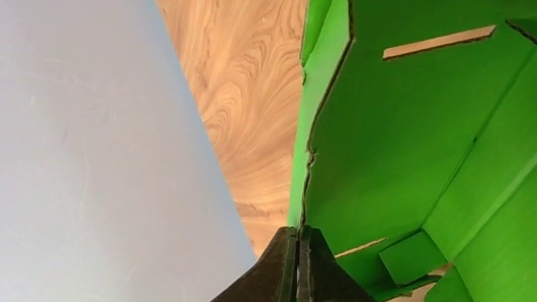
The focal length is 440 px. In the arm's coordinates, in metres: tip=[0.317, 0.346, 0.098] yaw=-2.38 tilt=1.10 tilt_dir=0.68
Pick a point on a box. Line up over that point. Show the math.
Box: pixel (517, 169)
Going straight down, the gripper lands at: (448, 172)
Offset right in the image: about 0.019 m
Offset up in the image: about 0.011 m
Image right, in the arm's axes = (cos(yaw), sin(yaw)) = (cos(-2.38), sin(-2.38)) = (-0.724, -0.690)
Image up, in the arm's axes = (-sin(yaw), cos(yaw)) = (0.690, -0.724)
Move = offset right * image right + offset up * image up = 0.019 * (-0.724, -0.690) + 0.011 * (0.690, -0.724) = (-0.006, -0.021) m
New position = tip + move = (0.317, 0.346) + (-0.006, -0.021) = (0.311, 0.325) m
Distance to move = sqrt((-0.006)^2 + (-0.021)^2) = 0.022 m
Lined up before moving (within 0.02 m)? 0.022 >= 0.02, so no
